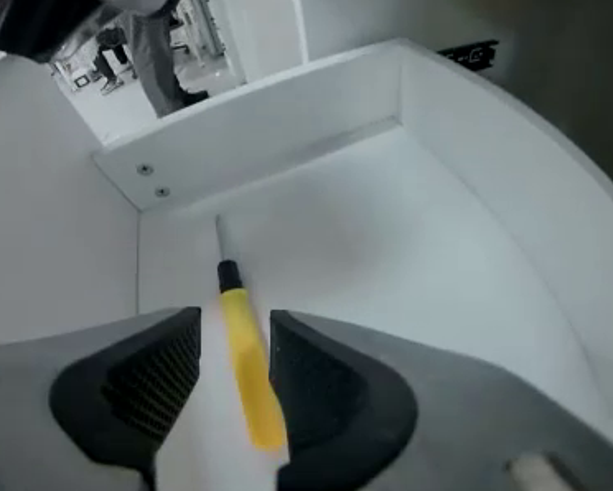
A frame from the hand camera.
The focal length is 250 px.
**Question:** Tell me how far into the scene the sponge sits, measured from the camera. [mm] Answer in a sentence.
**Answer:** There isn't a sponge in this view.

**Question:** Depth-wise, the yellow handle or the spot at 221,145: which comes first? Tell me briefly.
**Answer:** The yellow handle, it seems.

